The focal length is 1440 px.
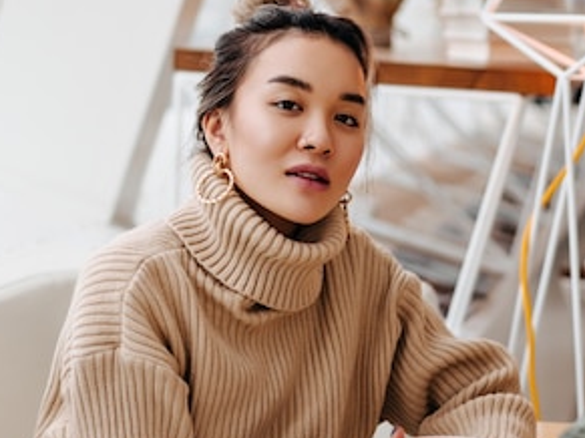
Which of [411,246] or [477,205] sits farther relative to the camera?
[477,205]

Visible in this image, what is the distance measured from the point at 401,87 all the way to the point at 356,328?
3.36 feet

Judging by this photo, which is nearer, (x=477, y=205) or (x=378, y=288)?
(x=378, y=288)

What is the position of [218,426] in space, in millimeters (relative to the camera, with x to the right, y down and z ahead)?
(-81, 226, 1578)

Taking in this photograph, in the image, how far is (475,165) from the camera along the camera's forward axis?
17.2ft

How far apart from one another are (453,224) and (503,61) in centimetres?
155

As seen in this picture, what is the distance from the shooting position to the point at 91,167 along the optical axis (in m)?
2.98

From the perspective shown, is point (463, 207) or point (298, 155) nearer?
point (298, 155)

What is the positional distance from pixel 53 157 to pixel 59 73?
176 millimetres

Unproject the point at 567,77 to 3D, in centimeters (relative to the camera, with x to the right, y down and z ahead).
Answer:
(44, -23, 231)

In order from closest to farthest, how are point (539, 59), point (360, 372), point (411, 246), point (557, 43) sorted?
point (360, 372)
point (539, 59)
point (557, 43)
point (411, 246)

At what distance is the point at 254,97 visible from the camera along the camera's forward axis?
161 centimetres

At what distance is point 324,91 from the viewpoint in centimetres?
161

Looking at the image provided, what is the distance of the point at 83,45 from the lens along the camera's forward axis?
2.92 metres

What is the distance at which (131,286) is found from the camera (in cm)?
152

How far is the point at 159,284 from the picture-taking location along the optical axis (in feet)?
5.07

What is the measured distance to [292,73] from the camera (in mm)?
1604

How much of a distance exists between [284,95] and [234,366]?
0.30 metres

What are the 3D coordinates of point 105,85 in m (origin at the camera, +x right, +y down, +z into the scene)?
(-0.38, -0.27, 2.94)

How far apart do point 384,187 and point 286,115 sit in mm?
2898

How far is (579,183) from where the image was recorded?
16.0ft

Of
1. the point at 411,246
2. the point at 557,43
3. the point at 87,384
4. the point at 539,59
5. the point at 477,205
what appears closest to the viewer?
the point at 87,384

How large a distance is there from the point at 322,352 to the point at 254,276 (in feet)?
0.52
